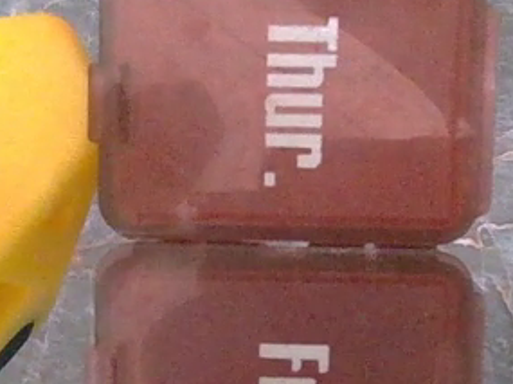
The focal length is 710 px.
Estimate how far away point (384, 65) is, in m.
0.070
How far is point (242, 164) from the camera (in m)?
0.071
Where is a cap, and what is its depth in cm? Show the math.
Position in the image: (281, 98)
Edge pixels: (92, 96), (492, 104)
Apparent size = √((492 - 92)² + (104 - 96)²) = 400 px
Actual size ≈ 4.1 cm
Depth = focal length × actual size / apparent size = 710 × 4.1 / 400 = 7.3 cm
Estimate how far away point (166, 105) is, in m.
0.072
